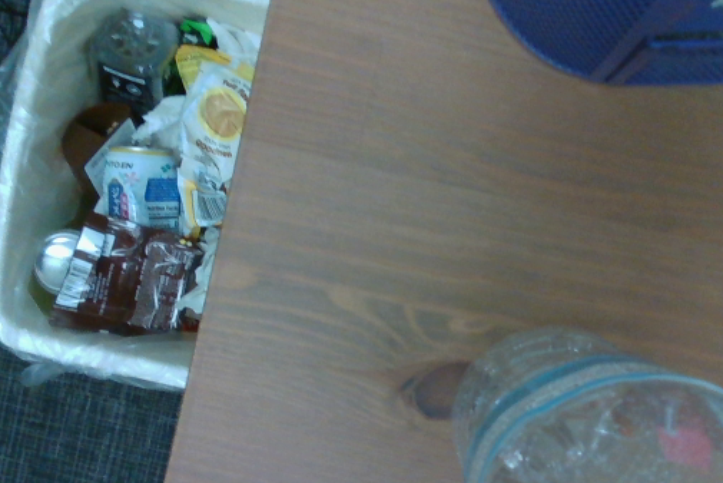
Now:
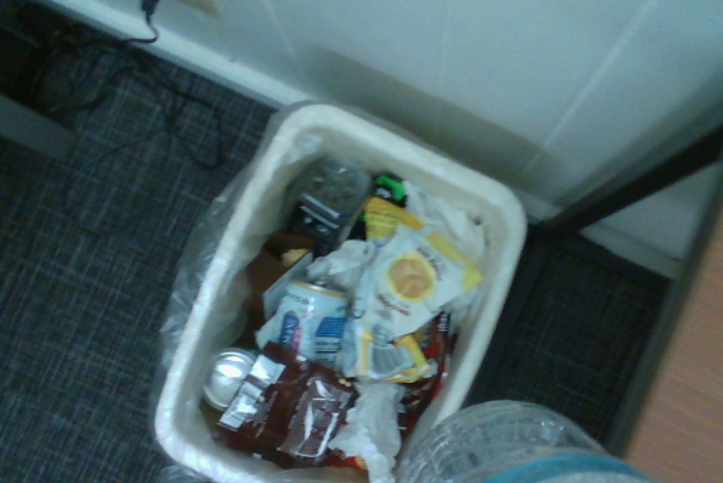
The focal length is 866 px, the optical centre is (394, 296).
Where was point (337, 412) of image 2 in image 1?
[183, 273]
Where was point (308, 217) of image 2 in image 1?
[115, 78]
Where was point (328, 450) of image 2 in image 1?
[180, 313]
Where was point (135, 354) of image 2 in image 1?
hidden
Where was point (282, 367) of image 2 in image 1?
[112, 237]
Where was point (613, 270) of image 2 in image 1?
hidden
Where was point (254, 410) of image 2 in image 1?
[90, 286]
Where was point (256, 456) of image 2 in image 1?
[103, 332]
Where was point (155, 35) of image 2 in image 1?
out of view
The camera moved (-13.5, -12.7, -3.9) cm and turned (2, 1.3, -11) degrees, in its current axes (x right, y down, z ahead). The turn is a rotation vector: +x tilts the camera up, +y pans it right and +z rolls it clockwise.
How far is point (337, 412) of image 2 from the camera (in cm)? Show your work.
Same point in image 1: (183, 273)
Lens distortion: small
Without the rotation = (183, 273) rotated by (-2, -1.3, 11) degrees = (168, 261)
Disparity in x = 168 - 337 = -169 px
Pixels from centre = 168 - 394 = -226 px
Depth = (focal length · move right - pixels from centre · move ahead) / disparity = (866 · (-13.5) - (-226) · (-3.9)) / (-169) = (-11691 - 881.4) / (-169) = -12572.4 / (-169) = 74.4 cm
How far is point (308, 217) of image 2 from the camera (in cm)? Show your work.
Same point in image 1: (115, 78)
Lens distortion: small
Without the rotation = (115, 78) rotated by (-2, -1.3, 11) degrees = (140, 57)
Disparity in x = 140 - 308 = -168 px
Pixels from centre = 140 - 394 = -254 px
Depth = (focal length · move right - pixels from centre · move ahead) / disparity = (866 · (-13.5) - (-254) · (-3.9)) / (-168) = (-11691 - 990.6) / (-168) = -12681.6 / (-168) = 75.5 cm
